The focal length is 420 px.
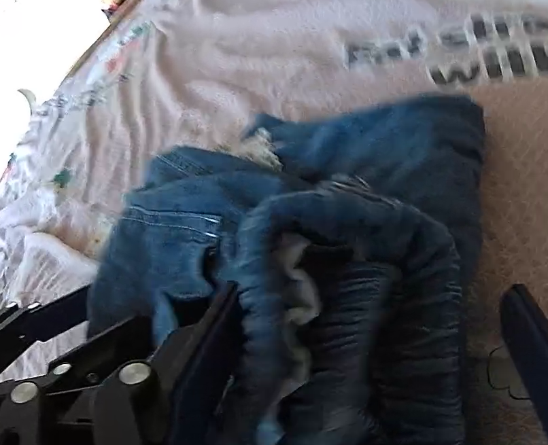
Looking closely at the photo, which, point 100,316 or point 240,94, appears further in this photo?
point 240,94

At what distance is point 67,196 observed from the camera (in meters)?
0.39

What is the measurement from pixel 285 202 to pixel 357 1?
0.750 ft

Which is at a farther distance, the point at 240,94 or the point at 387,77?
the point at 240,94

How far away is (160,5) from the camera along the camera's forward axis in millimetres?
608

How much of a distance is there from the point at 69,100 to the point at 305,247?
65.8 cm

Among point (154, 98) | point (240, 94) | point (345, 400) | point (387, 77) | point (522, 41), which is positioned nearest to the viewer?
point (345, 400)

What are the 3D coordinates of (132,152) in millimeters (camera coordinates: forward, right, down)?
(347, -126, -57)

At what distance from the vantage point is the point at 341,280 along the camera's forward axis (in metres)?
0.10

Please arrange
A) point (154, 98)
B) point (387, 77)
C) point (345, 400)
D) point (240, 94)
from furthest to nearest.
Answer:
point (154, 98), point (240, 94), point (387, 77), point (345, 400)

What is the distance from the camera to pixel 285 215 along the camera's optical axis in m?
0.10

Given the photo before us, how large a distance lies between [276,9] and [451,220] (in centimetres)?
29.3

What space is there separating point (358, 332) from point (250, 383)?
0.098ft

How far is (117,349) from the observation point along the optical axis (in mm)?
160

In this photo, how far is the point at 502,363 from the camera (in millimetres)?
107

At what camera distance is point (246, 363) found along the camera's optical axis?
10.0 centimetres

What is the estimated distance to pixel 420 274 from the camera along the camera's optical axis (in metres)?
0.10

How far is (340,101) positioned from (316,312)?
15.0cm

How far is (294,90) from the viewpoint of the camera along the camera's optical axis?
0.25m

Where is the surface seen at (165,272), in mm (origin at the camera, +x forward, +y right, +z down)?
(171, -46, 21)

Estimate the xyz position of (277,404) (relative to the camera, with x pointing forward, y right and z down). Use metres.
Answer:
(0.096, -0.001, 0.044)

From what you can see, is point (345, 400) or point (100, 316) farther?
point (100, 316)

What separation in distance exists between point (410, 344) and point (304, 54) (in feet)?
0.73
